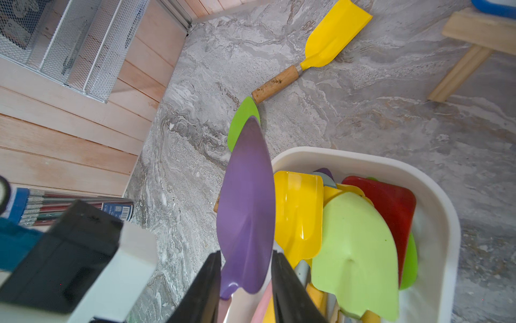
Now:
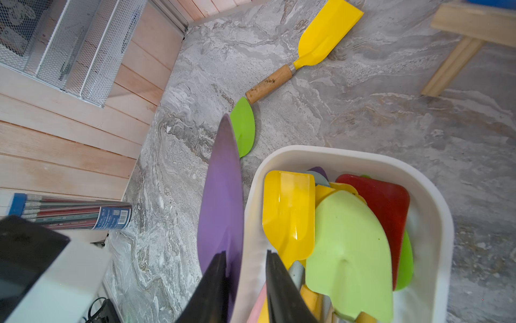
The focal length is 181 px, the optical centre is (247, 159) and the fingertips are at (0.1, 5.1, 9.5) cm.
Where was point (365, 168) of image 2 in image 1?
[372, 171]
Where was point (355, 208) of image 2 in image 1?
[362, 209]
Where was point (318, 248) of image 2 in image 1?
[325, 247]
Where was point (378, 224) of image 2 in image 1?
[385, 226]
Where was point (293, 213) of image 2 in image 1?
[299, 214]
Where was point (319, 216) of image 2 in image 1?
[326, 216]
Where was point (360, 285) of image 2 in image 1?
[366, 284]
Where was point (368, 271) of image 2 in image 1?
[375, 271]
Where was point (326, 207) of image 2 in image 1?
[333, 208]
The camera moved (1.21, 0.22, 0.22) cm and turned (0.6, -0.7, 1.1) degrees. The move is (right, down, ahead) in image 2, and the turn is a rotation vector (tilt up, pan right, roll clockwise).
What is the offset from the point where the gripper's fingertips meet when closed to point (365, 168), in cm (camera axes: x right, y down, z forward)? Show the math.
In image 1: (372, 171)
Lens distortion: small
Corrected for the turn = (372, 171) rotated by (-0.6, 0.7, -1.1) degrees = (376, 171)
Parallax in x = 376 − 365 = 11 px
Pixels from centre = 376 − 247 = 129 px
Depth = (focal length × move right − pixels from centre × move ahead) / parallax = (181 × 1.21 − 129 × 0.22) / 11 = (219.01 − 28.38) / 11 = 190.63 / 11 = 17.3 cm
Right of the camera = (x − centre x) × depth / focal length = (365 − 247) × 17.3 / 181 = 11.3 cm
Down from the camera = (y − centre y) × depth / focal length = (168 − 159) × 17.3 / 181 = 0.9 cm
Offset = (right, down, depth) − fingertips = (11.3, 0.9, 17.3) − (0.1, 5.1, 9.5) = (11.2, -4.2, 7.8) cm
Would closing now pinch that exact spot? no
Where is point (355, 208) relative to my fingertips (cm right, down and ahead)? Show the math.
In image 1: (362, 209)
Lens distortion: small
Corrected for the turn = (362, 209) rotated by (-0.6, 0.7, -1.1) degrees = (366, 209)
Parallax in x = 366 − 355 = 11 px
Pixels from centre = 366 − 247 = 119 px
Depth = (focal length × move right − pixels from centre × move ahead) / parallax = (181 × 1.21 − 119 × 0.22) / 11 = (219.01 − 26.18) / 11 = 192.83 / 11 = 17.5 cm
Right of the camera ≈ 10.5 cm
Down from the camera ≈ 4.4 cm
Offset = (right, down, depth) − fingertips = (10.5, 4.4, 17.5) − (0.1, 5.1, 9.5) = (10.4, -0.7, 8.0) cm
Would closing now pinch that exact spot? no
